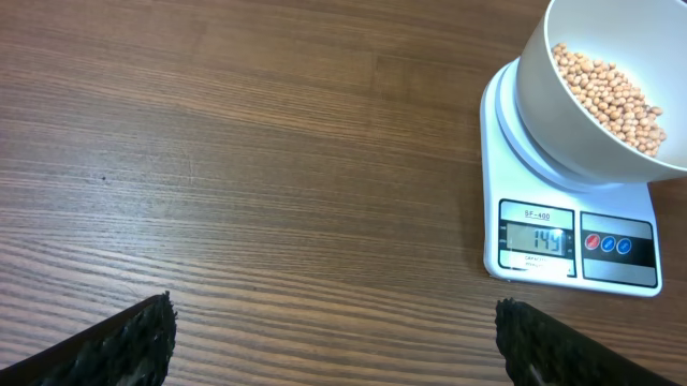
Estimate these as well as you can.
Has pixel 360,236 got more than 20 in of space between it and the camera? Format: JSON Answer: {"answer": false}
How far from the camera would you say pixel 173,231 is? [inches] Format: JSON Answer: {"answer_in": 10.0}
What's farther from the viewpoint: pixel 468,117 or pixel 228,351? Format: JSON Answer: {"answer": "pixel 468,117"}
Depth estimate for pixel 40,349, please. [inches] Format: JSON Answer: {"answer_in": 8.5}
What's the distance from my viewpoint to pixel 409,148? [inches] Format: JSON Answer: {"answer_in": 12.2}
Compute the depth of pixel 282,110 in camera coordinates. [inches] Format: JSON Answer: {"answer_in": 11.9}
